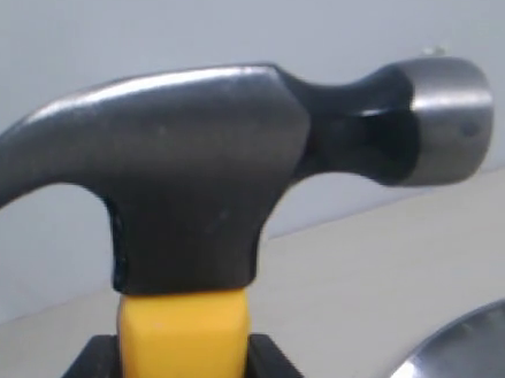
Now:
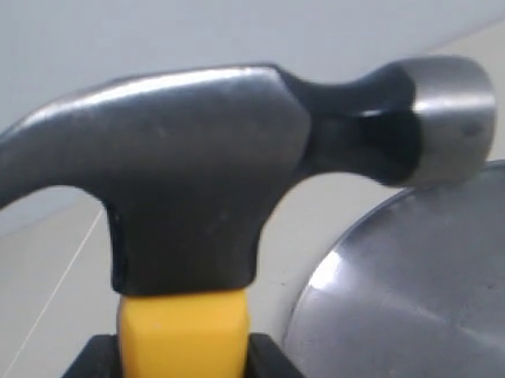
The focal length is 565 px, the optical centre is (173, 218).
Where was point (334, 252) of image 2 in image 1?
[408, 362]
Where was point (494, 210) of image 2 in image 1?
out of view
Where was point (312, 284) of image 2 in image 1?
out of view
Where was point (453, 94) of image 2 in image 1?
moved
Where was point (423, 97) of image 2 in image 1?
moved
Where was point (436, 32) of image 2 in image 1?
out of view
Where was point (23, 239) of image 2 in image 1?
[82, 311]
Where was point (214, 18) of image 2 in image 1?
hidden
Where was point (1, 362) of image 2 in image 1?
out of view
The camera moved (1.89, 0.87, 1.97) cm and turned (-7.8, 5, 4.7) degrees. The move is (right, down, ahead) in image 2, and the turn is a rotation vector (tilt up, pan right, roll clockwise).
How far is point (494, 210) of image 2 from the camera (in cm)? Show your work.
Match in image 1: out of view, so can't triangulate
Estimated depth ≈ 31.3 cm
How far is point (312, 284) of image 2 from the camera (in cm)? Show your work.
Match in image 1: out of view, so can't triangulate
Estimated depth ≈ 37.6 cm
